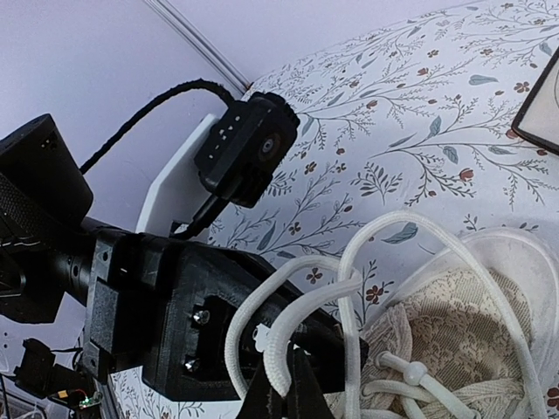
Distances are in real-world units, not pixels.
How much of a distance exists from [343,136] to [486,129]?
159 millimetres

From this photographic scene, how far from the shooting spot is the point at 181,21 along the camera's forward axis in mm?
631

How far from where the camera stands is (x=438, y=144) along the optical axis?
0.223 meters

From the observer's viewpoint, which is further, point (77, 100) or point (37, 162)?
point (77, 100)

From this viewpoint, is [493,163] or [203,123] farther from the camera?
[493,163]

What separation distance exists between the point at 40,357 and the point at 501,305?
55.7 centimetres

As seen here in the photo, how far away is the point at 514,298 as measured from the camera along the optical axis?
0.298 feet

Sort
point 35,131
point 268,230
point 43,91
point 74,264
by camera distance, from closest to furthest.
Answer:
1. point 35,131
2. point 74,264
3. point 268,230
4. point 43,91

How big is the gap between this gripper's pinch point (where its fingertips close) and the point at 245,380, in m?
0.023

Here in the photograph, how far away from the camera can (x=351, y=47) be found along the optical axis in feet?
1.522

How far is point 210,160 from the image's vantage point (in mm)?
127

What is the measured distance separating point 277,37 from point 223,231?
1.503ft

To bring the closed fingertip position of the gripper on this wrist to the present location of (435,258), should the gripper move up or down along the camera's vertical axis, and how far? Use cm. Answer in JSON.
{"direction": "up", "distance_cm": 2.9}

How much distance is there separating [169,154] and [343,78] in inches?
18.08

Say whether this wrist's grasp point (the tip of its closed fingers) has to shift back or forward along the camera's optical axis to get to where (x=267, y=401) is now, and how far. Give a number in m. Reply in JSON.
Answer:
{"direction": "back", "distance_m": 0.030}

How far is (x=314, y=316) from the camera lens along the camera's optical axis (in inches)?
4.30

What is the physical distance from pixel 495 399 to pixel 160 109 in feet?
2.476

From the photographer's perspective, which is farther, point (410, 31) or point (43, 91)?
point (43, 91)

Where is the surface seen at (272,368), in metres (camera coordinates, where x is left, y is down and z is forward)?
(0.002, 0.045, 0.074)

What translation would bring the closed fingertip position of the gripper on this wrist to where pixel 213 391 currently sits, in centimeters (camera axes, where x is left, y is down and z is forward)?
(2.8, 2.1, 0.9)

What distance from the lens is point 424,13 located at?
370 mm

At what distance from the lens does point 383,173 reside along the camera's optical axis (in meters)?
0.247

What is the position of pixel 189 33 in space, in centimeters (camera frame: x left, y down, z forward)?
(23.3, -44.9, 65.3)

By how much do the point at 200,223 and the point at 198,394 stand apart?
7.9cm

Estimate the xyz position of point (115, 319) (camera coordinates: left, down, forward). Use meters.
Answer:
(0.060, 0.041, 0.092)

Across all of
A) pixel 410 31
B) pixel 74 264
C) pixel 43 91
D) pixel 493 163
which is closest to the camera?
pixel 74 264

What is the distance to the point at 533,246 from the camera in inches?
3.73
